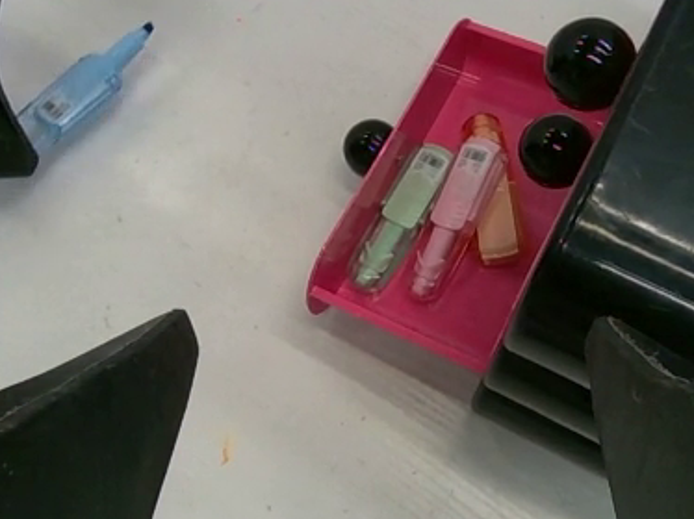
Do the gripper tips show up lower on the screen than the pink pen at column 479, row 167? yes
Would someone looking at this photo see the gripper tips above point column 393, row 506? yes
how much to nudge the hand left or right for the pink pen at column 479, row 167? right by 34 mm
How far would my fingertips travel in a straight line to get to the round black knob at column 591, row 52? 128 mm
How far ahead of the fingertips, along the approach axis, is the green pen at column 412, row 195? 168 mm
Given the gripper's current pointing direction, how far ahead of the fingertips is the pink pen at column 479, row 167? 172 mm
